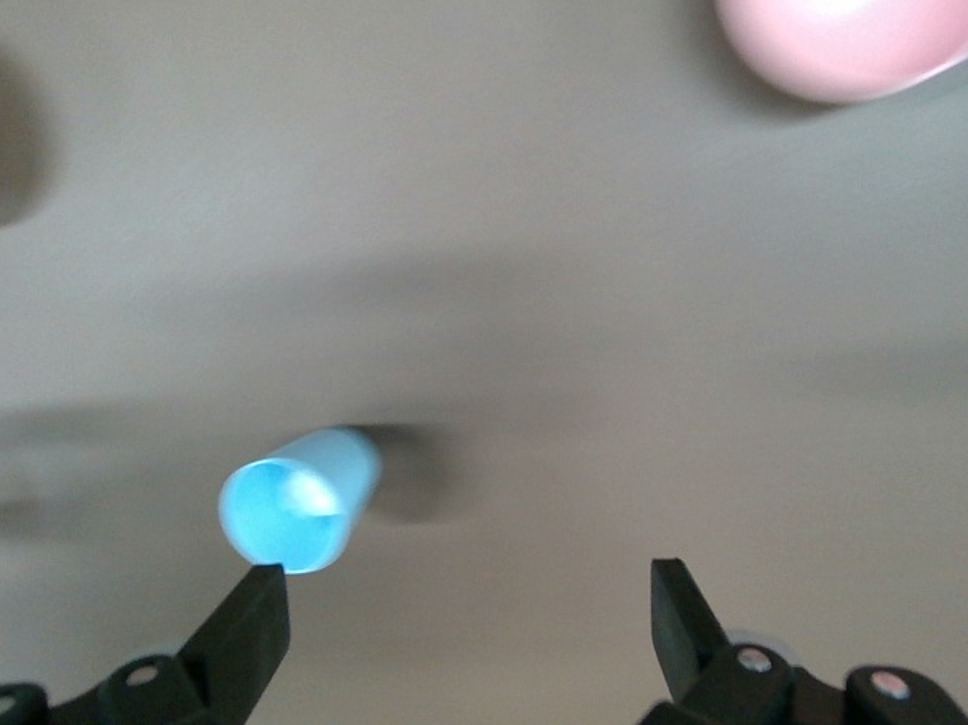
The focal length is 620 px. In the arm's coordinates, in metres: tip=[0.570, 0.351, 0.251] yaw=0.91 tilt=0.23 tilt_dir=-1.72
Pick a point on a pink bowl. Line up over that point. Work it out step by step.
Pink bowl: pixel (837, 29)
Where the gripper would land: (569, 347)
Offset right in the image ≈ 0.144 m
Offset up in the image ≈ 0.183 m
Image right, in the arm's axes = (cos(yaw), sin(yaw)) = (cos(0.91), sin(0.91)) = (0.614, 0.790)
Image up, in the arm's axes = (-sin(yaw), cos(yaw)) = (-0.790, 0.614)
Move = offset right * image right + offset up * image up = 0.144 * (0.614, 0.790) + 0.183 * (-0.790, 0.614) = (-0.056, 0.226) m
Goal = tip + move = (0.570, 0.351) + (-0.056, 0.226) = (0.514, 0.577) m
Length of the move = sqrt((-0.056)^2 + 0.226^2) = 0.233 m
Lined up to begin with (within 0.02 m)? 0.233 >= 0.02, so no
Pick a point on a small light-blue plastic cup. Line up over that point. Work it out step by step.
Small light-blue plastic cup: pixel (293, 504)
Where the gripper would land: (569, 347)
Offset right in the image ≈ -0.178 m
Offset up in the image ≈ -0.099 m
Image right, in the arm's axes = (cos(yaw), sin(yaw)) = (cos(0.91), sin(0.91)) = (0.614, 0.790)
Image up, in the arm's axes = (-sin(yaw), cos(yaw)) = (-0.790, 0.614)
Move = offset right * image right + offset up * image up = -0.178 * (0.614, 0.790) + (-0.099) * (-0.790, 0.614) = (-0.031, -0.201) m
Goal = tip + move = (0.570, 0.351) + (-0.031, -0.201) = (0.539, 0.150) m
Length of the move = sqrt((-0.031)^2 + (-0.201)^2) = 0.203 m
Lined up to begin with (within 0.02 m)? 0.203 >= 0.02, so no
